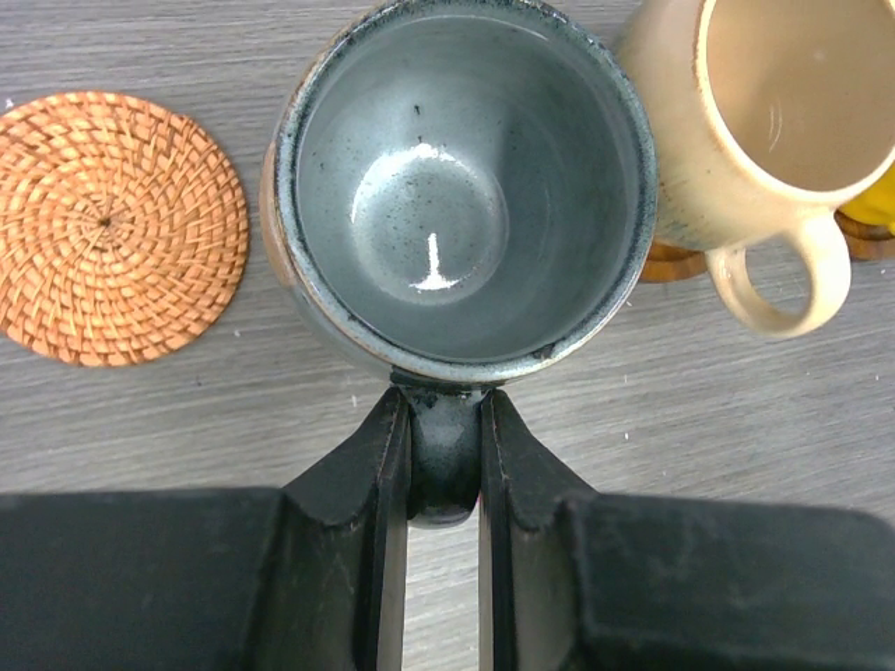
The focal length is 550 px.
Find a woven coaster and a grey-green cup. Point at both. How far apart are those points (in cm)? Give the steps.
Woven coaster: pixel (126, 215), depth ≈ 21.2 cm
Grey-green cup: pixel (457, 182), depth ≈ 14.0 cm
Difference across the image ≈ 12.8 cm
Depth difference = 21.2 - 14.0 = 7.2 cm
Total distance = sqrt(difference across the image^2 + depth difference^2) = sqrt(12.8^2 + 7.2^2) = 14.7 cm
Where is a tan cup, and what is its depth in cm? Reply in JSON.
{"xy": [769, 94], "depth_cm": 22.0}
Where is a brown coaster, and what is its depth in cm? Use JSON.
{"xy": [871, 243], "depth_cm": 28.0}
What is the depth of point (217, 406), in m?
0.223
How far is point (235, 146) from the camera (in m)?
0.225
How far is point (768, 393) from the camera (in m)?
0.279
